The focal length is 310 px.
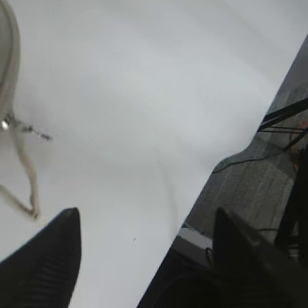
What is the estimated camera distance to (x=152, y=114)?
345 mm

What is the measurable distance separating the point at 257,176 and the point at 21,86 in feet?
3.655

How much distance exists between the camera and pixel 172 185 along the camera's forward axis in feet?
1.107

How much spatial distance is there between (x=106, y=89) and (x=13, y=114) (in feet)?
0.315

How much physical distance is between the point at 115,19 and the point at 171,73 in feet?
0.283

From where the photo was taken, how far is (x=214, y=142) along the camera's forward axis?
370 millimetres

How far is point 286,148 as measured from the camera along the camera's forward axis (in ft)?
4.457

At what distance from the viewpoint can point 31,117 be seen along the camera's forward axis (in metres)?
0.294

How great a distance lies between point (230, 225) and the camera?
10.3cm

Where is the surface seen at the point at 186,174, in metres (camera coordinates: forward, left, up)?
(0.347, -0.035, -0.023)

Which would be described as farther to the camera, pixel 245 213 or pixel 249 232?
pixel 245 213

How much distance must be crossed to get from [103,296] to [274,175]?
3.731 feet

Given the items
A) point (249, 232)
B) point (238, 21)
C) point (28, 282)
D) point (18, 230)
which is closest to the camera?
point (28, 282)

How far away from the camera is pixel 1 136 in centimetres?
28.0

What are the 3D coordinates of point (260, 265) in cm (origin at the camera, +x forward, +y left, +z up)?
(8.2, -2.6, -2.8)

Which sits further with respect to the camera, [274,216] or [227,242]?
[274,216]

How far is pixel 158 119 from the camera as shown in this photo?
347mm
